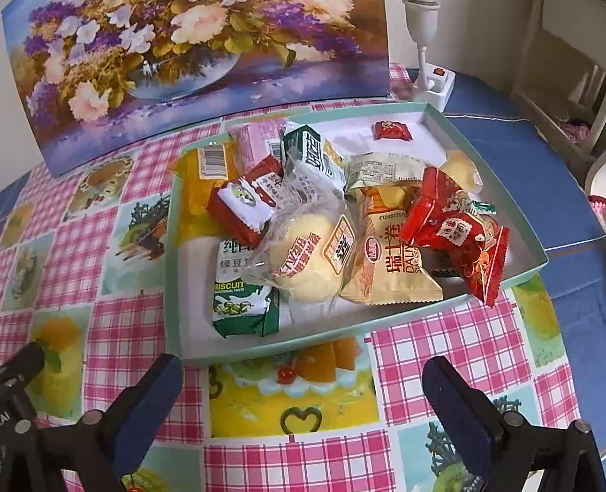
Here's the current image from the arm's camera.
Say the depth of the point at [315, 209].
1: 10.8 centimeters
2: 29.6 centimeters
3: 17.9 centimeters
4: 6.5 centimeters
-> 3: 17.9 centimeters
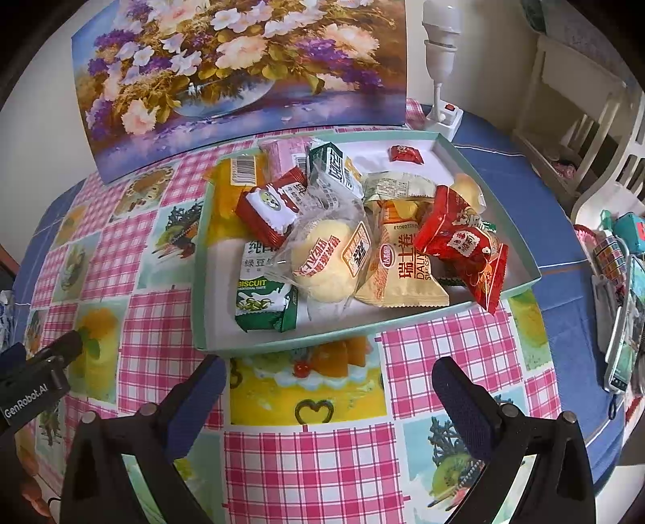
Say the depth of the checked-cloth bench near [451, 337].
1: 37.4 centimeters
2: 17.5 centimeters
-> 2: 17.5 centimeters
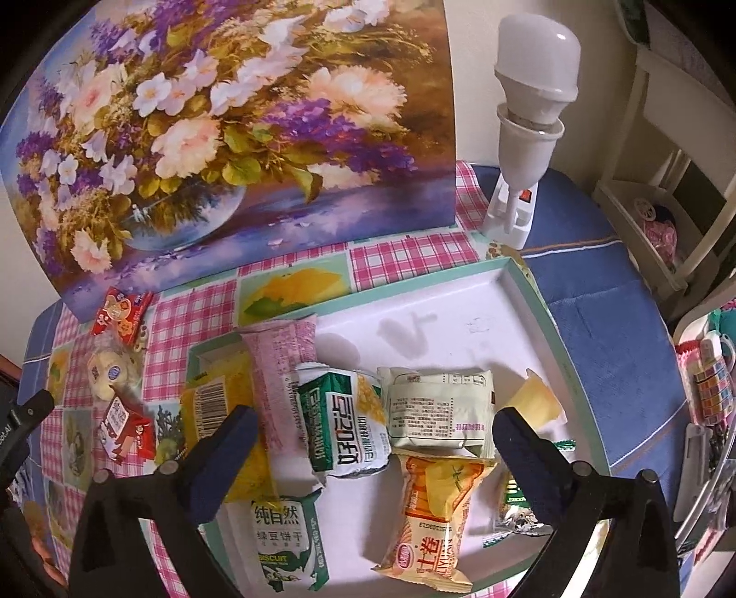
Say the depth of the green-and-white packet near [342, 425].
1: 64.3 centimeters
2: 15.0 centimeters
3: 31.1 centimeters
-> 2: 15.0 centimeters
